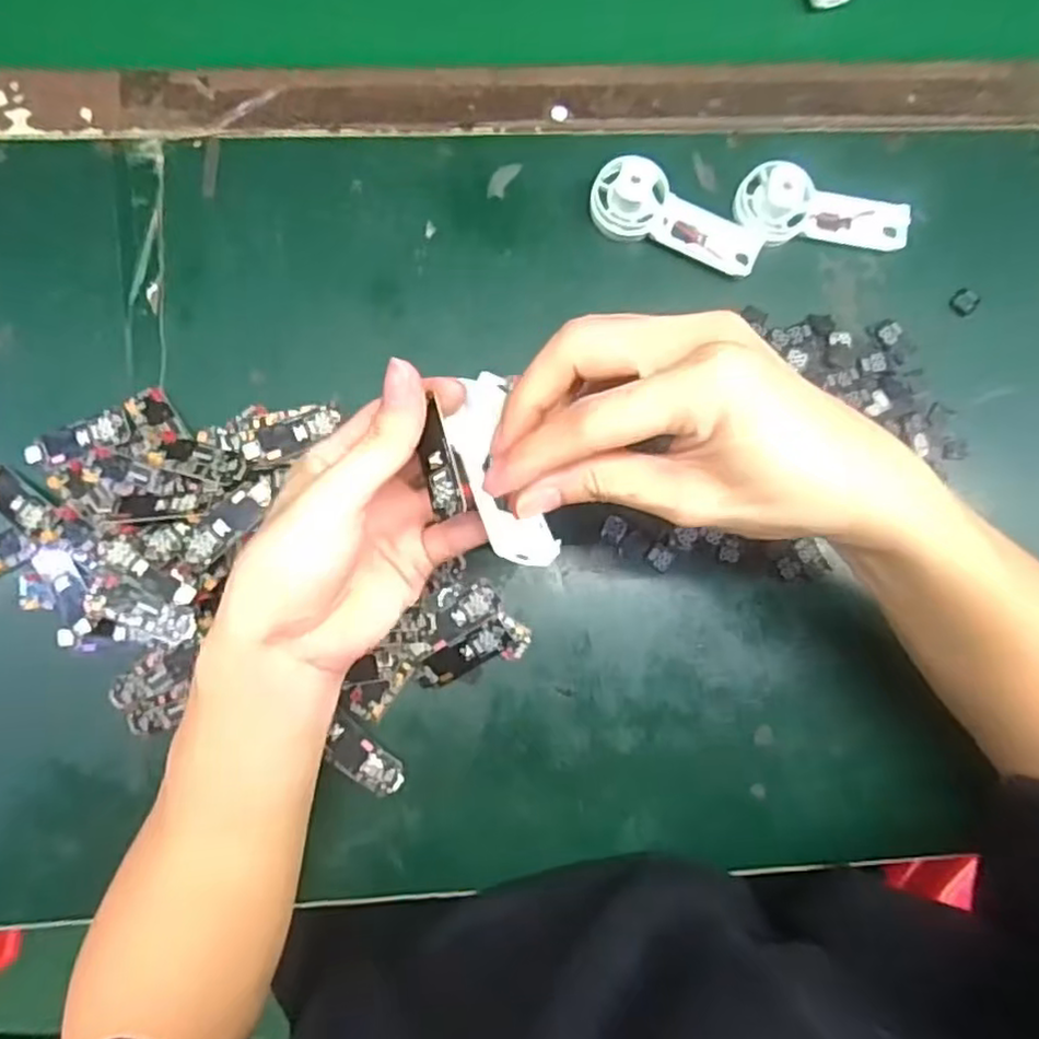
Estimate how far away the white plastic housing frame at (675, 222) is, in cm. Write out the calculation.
Edge pixels: (591, 186), (763, 243)
Physical span ≈ 9.6 cm
Span in pixels = √((763 − 591)² + (243 − 186)²) = 181 px
Focal length ≈ 740 px
Distance = focal length × physical span / span in pixels = 740 × 9.6 / 181 = 39.2 cm
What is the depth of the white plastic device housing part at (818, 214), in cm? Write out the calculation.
Edge pixels: (737, 187), (903, 248)
Physical span ≈ 9.4 cm
Span in pixels = √((903 − 737)² + (248 − 187)²) = 177 px
Distance = focal length × physical span / span in pixels = 740 × 9.4 / 177 = 39.3 cm
